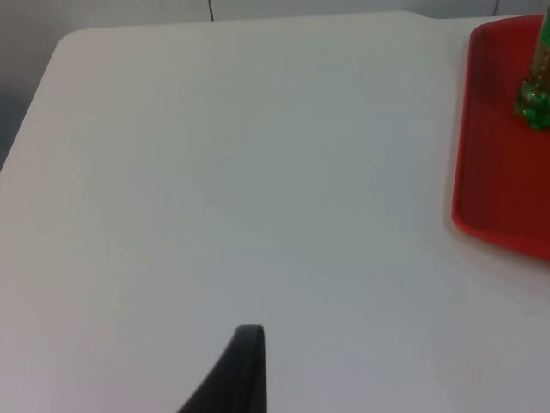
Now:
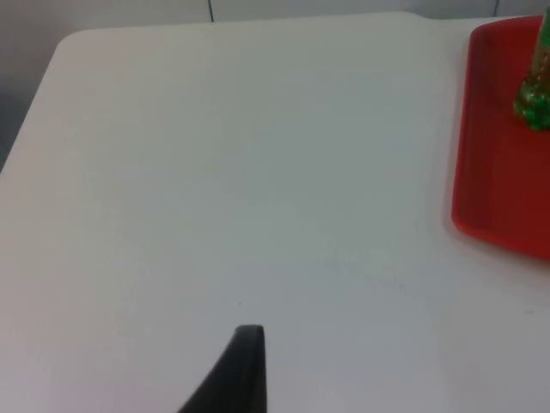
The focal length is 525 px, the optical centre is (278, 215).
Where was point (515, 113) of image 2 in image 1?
[515, 112]
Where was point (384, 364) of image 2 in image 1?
[384, 364]
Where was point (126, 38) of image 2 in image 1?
[126, 37]
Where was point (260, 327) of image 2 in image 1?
[260, 327]
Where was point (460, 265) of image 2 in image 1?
[460, 265]
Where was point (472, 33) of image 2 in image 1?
[472, 32]
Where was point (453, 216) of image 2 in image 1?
[454, 216]
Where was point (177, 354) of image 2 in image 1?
[177, 354]
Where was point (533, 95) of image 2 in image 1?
[533, 94]
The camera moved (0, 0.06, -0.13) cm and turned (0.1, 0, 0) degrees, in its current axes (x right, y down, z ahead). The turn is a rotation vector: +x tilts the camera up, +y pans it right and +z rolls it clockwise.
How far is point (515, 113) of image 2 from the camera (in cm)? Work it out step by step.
Match in image 1: (515, 112)
Lens distortion: small
With the camera's turn undone = (515, 112) rotated by (-0.1, 0, 0) degrees = (515, 113)
Parallax in x = 515 - 515 = 0 px, too small to triangulate
Estimated depth: about 58.3 cm
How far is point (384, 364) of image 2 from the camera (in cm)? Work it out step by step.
Match in image 1: (384, 364)
Lens distortion: small
With the camera's turn undone = (384, 364) rotated by (-0.1, 0, 0) degrees = (384, 365)
Parallax in y = 365 - 364 = 1 px, too small to triangulate
Estimated depth: about 41.0 cm
